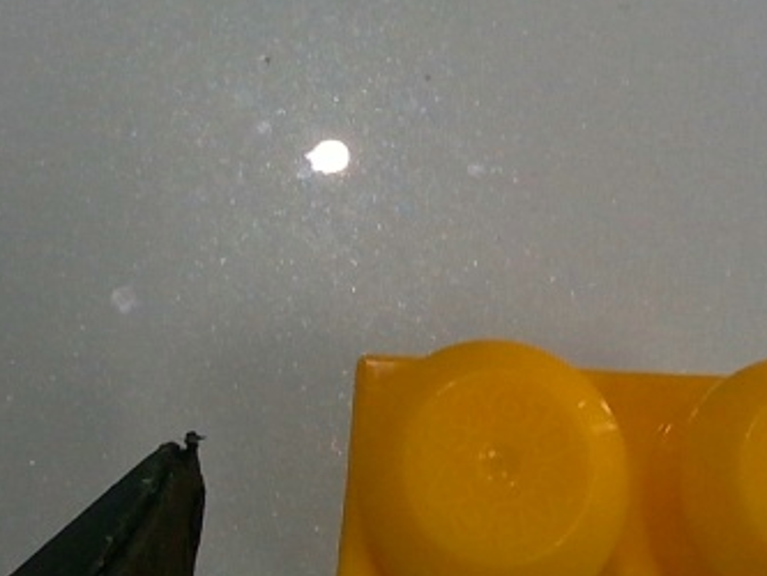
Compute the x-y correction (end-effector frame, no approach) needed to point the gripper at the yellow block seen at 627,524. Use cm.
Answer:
Right by 0.8 cm, down by 0.4 cm
